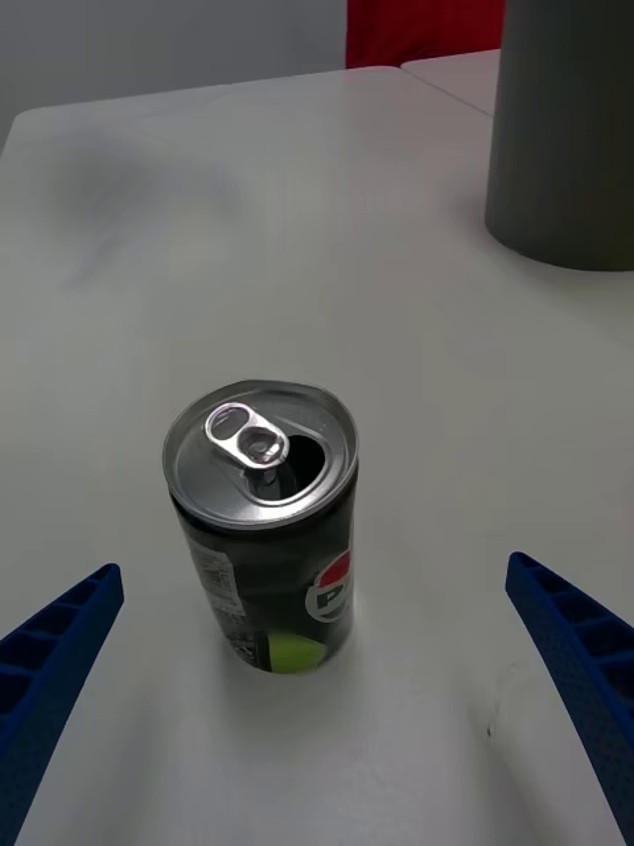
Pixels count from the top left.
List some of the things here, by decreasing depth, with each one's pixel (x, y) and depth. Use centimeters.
red fabric: [379, 32], 102.8 cm
dark gray cylindrical container: [562, 175], 35.2 cm
black soda can: [260, 476], 13.1 cm

